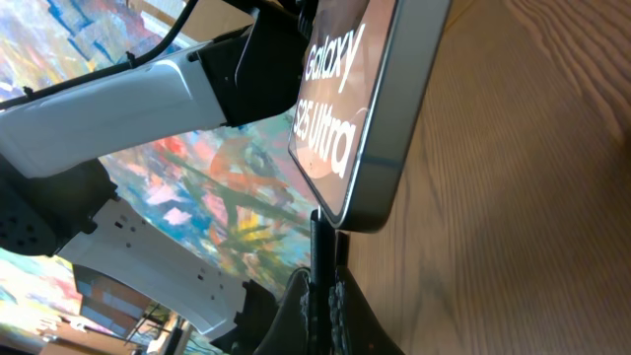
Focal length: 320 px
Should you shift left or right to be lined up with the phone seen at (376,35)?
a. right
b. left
a
